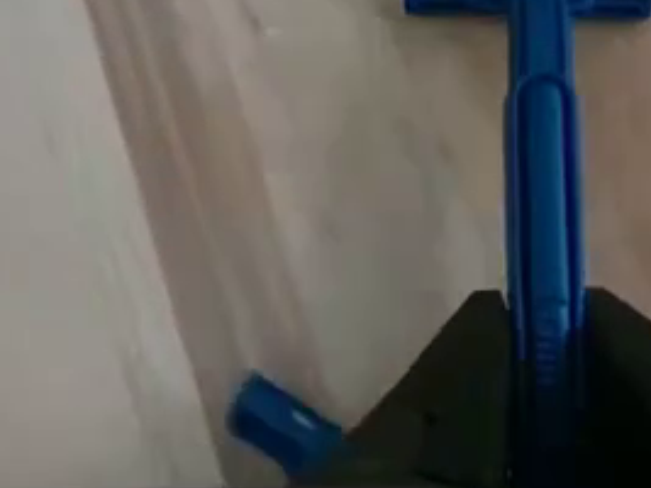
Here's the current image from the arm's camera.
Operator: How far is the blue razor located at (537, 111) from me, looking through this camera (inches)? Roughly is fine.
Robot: approx. 4 in
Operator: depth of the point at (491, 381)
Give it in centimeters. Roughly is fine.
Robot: approx. 8 cm
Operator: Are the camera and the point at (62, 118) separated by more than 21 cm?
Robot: nope
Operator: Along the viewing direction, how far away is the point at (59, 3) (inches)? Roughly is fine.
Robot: approx. 5 in
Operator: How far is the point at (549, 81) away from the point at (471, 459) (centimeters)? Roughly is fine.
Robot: approx. 6 cm
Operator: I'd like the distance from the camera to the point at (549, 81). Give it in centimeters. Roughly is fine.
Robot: approx. 10 cm
